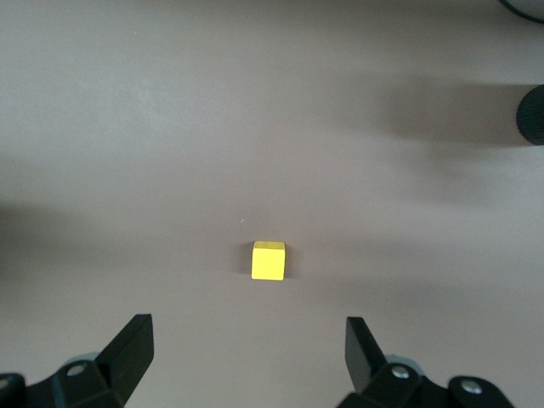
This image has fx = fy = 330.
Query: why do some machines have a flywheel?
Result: a flywheel stores spinning energy so the machine keeps running smoothly between bursts of power.
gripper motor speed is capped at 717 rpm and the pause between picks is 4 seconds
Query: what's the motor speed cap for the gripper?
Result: 717 rpm
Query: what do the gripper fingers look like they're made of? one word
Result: plastic
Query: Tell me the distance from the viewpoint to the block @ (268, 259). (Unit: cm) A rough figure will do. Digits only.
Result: 50
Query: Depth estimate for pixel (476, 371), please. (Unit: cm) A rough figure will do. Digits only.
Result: 57
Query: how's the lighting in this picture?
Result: dim and soft with blurry shadows
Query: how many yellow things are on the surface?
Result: just one
